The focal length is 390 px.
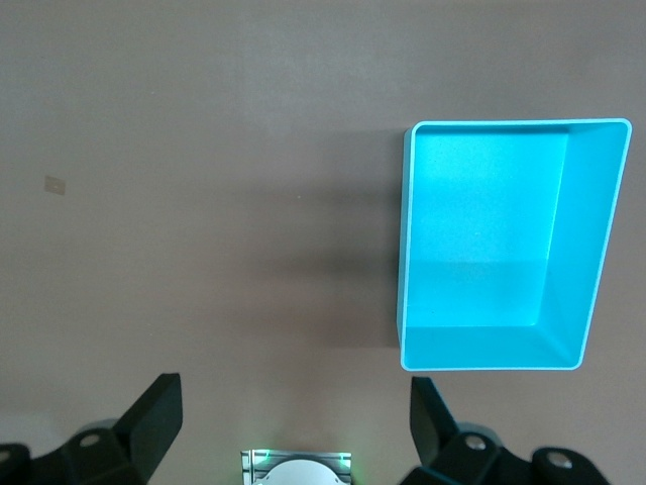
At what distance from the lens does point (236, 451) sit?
700 millimetres

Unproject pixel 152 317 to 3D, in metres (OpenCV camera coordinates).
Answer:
(-0.276, 0.118, 0.621)

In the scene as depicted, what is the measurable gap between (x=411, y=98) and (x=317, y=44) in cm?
13.9

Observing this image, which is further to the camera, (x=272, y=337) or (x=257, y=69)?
(x=272, y=337)

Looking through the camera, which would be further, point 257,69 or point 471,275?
point 471,275

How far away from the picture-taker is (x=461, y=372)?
63.8cm

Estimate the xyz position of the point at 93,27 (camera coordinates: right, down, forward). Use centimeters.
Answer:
(-29.6, -27.6, 49.4)

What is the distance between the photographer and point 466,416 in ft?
2.185

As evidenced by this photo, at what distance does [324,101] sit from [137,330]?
461 millimetres

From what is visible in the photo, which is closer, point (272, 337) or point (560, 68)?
point (560, 68)

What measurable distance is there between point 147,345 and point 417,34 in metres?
0.609

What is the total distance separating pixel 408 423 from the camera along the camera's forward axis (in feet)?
2.211

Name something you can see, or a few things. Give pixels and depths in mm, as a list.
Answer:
- bin (405, 244): 498 mm

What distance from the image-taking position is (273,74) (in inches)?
19.94

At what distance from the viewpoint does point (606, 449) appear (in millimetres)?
681

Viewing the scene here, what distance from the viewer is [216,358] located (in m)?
0.641

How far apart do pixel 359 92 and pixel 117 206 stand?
1.249 feet

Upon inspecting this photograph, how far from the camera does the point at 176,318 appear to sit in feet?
2.034
